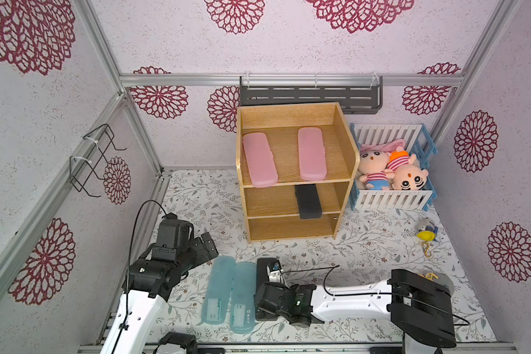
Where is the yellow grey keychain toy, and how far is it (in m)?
(427, 234), 0.970 m
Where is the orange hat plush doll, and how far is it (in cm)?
(403, 173), 104.4 cm
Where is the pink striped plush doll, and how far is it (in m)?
(373, 157), 1.049 m
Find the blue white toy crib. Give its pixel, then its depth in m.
(397, 167), 1.065 m
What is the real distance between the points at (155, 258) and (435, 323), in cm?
51.7
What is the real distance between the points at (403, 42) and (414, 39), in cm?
3.5
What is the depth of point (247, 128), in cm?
89.7
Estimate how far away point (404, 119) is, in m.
1.110
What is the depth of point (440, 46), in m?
0.892
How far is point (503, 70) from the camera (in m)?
0.814
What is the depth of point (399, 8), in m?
0.807
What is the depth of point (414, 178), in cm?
101.7
